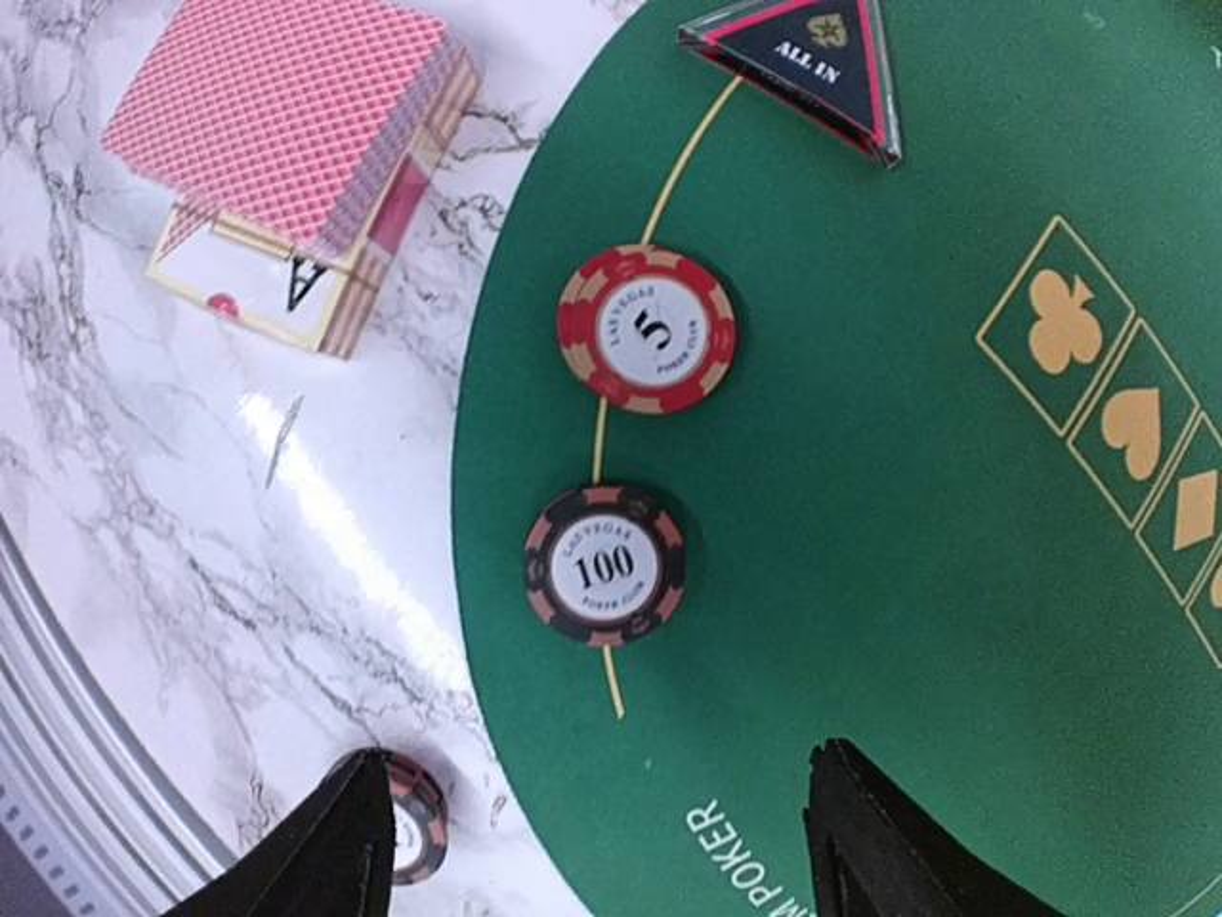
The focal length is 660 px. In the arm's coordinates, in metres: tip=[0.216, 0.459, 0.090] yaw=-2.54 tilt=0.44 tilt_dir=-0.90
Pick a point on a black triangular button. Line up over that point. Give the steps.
Black triangular button: pixel (810, 67)
Where the gripper would land: (609, 645)
Offset right in the picture ≈ 0.058 m
Offset up in the picture ≈ 0.159 m
Picture right, in the arm's axes = (cos(yaw), sin(yaw)) = (cos(-2.54), sin(-2.54)) = (-0.824, -0.566)
Picture up, in the arm's axes = (-sin(yaw), cos(yaw)) = (0.566, -0.824)
Move = offset right × picture right + offset up × picture up = 0.058 × (-0.824, -0.566) + 0.159 × (0.566, -0.824) = (0.042, -0.164) m
Target = tip + move = (0.216, 0.459) + (0.042, -0.164) = (0.258, 0.295) m
Distance to move = √(0.042² + (-0.164)²) = 0.169 m
Already lined up (within 0.02 m)? 0.169 ≥ 0.02, so no
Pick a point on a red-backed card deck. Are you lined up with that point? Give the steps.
Red-backed card deck: pixel (287, 117)
Where the gripper would land: (609, 645)
Offset right in the picture ≈ -0.076 m
Offset up in the picture ≈ 0.132 m
Picture right, in the arm's axes = (cos(yaw), sin(yaw)) = (cos(-2.54), sin(-2.54)) = (-0.824, -0.566)
Picture up, in the arm's axes = (-sin(yaw), cos(yaw)) = (0.566, -0.824)
Move = offset right × picture right + offset up × picture up = -0.076 × (-0.824, -0.566) + 0.132 × (0.566, -0.824) = (0.137, -0.066) m
Target = tip + move = (0.216, 0.459) + (0.137, -0.066) = (0.353, 0.393) m
Distance to move = √(0.137² + (-0.066)²) = 0.152 m
Lined up (within 0.02 m)? 0.152 ≥ 0.02, so no
